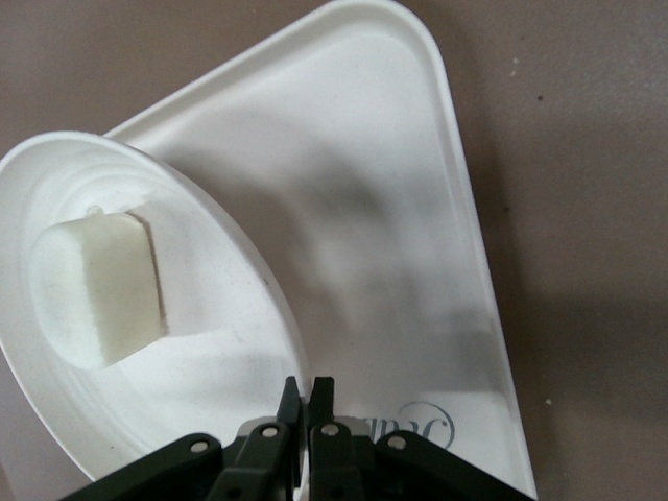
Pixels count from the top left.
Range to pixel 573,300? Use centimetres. 13.6
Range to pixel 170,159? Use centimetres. 20.8
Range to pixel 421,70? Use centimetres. 13.8
